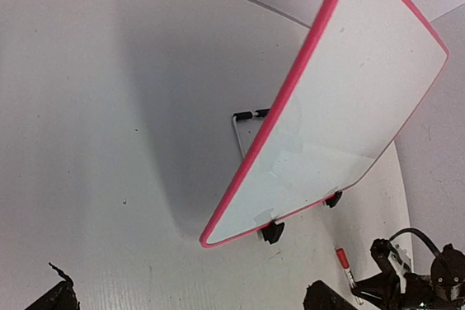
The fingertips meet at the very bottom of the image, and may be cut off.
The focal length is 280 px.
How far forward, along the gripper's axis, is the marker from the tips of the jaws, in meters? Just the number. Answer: 0.240
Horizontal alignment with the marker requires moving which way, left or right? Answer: right
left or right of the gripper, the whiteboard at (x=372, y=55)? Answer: right
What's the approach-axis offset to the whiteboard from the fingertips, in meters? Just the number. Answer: 0.119
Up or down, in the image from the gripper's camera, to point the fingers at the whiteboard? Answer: up
